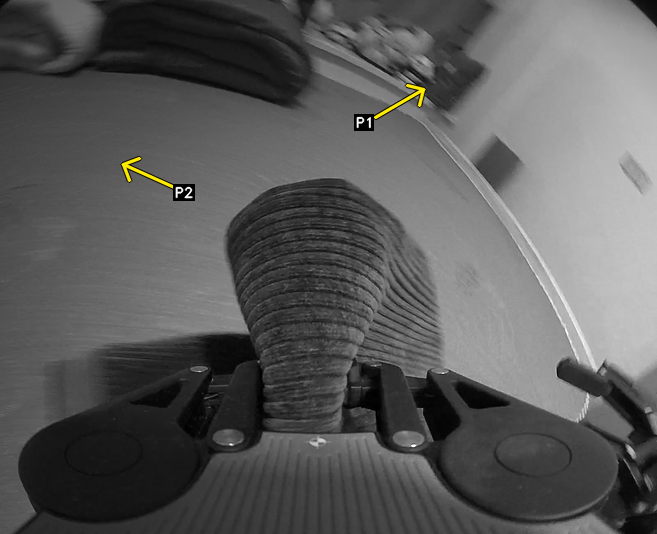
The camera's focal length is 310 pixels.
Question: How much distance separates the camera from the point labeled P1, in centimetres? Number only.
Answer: 134.3

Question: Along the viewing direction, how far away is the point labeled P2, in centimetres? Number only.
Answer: 33.5

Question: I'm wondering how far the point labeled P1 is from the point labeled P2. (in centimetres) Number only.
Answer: 154.6

